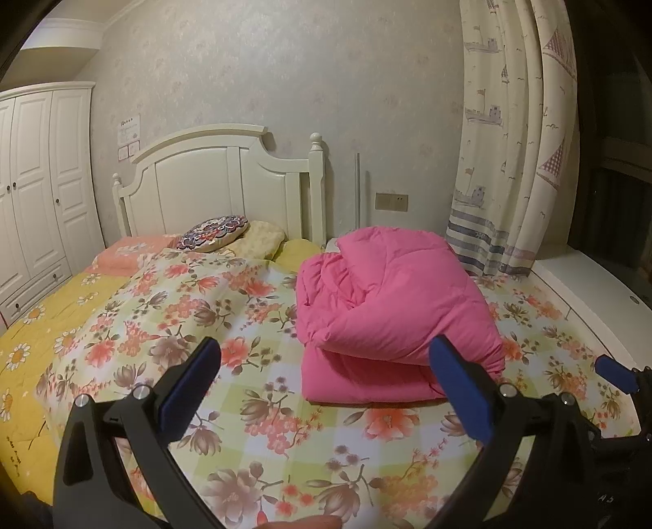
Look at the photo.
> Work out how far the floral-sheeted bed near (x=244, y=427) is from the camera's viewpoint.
Estimated at 28.3 cm.
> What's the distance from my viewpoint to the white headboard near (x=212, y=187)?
It's about 128.0 cm away.
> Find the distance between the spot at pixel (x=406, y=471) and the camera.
21.9 cm, roughly.
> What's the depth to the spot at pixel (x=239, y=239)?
Roughly 111.4 cm.
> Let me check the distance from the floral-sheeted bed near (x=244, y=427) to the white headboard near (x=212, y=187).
131.8 cm or so.
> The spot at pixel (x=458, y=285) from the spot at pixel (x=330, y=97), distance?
Roughly 117.4 cm in a straight line.
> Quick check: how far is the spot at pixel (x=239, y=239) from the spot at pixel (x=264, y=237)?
The distance is about 12.1 cm.
